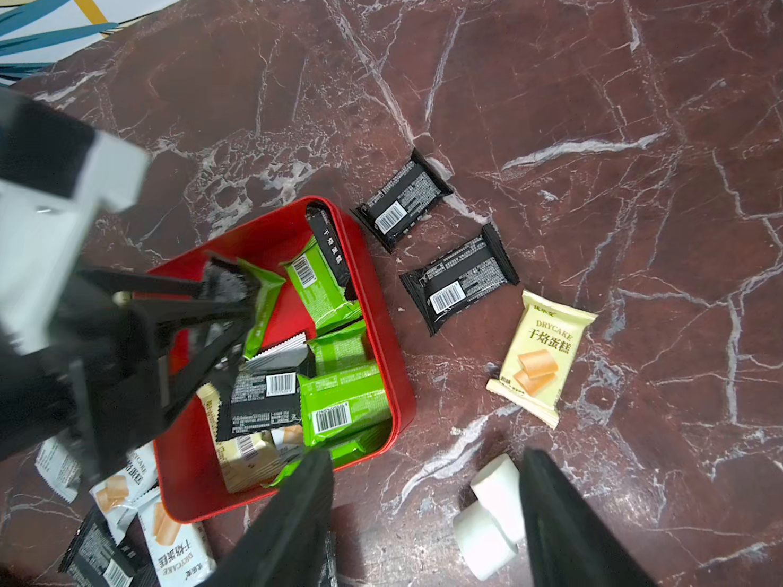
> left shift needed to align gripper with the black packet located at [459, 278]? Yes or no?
No
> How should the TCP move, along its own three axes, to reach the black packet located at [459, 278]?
Right: 2.6 cm, down: 5.1 cm, forward: 19.1 cm
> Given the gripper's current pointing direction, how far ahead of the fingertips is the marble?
27.5 cm
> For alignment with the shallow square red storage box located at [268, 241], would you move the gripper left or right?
Left
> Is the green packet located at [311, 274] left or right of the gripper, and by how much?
Left: 10.0 cm
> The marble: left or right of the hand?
Right
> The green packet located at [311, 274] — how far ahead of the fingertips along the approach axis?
21.1 cm
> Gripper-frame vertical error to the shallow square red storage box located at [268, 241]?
Down: 3.9 cm
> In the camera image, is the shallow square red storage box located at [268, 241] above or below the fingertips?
Above
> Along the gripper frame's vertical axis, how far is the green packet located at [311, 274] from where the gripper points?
Down: 5.9 cm
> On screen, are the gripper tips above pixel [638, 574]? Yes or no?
Yes
